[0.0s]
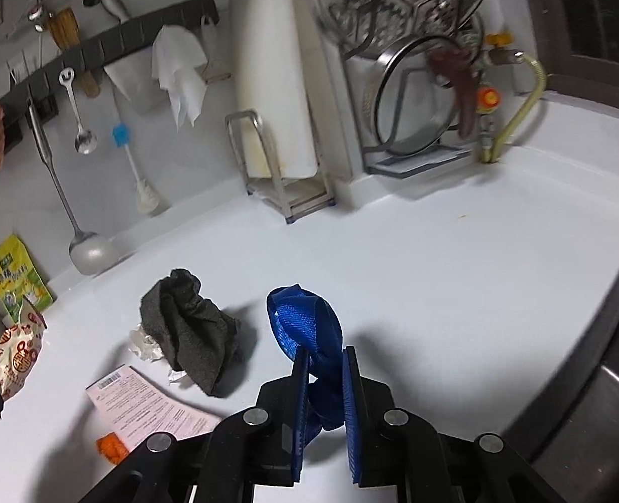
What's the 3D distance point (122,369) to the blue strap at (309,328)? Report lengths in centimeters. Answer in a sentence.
It comes to 24.0 cm.
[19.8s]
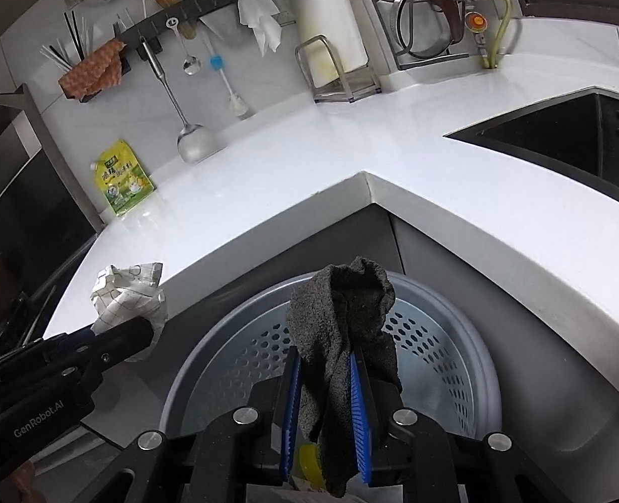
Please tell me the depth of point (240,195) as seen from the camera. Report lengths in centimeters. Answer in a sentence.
The camera is 35.3 cm from point (240,195).
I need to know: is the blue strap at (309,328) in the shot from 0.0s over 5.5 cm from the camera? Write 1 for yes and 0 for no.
1
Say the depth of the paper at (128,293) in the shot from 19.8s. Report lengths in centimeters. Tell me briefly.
About 15.1 cm.
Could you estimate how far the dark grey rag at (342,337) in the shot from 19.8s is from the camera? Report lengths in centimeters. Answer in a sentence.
It's about 11.1 cm away.
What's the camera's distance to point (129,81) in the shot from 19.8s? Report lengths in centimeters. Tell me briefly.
Estimated at 60.1 cm.
